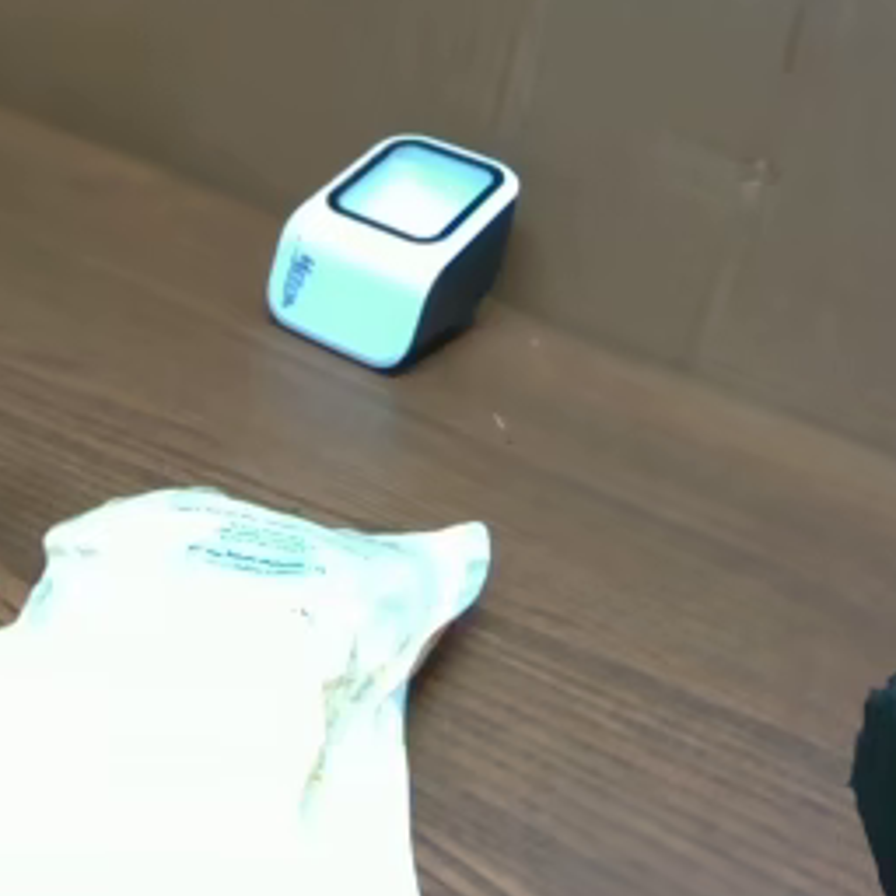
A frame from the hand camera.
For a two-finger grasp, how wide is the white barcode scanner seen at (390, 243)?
11.0 centimeters

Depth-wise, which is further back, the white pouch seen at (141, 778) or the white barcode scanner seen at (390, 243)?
The white barcode scanner

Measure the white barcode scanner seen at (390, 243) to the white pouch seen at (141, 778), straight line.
32.6 centimeters

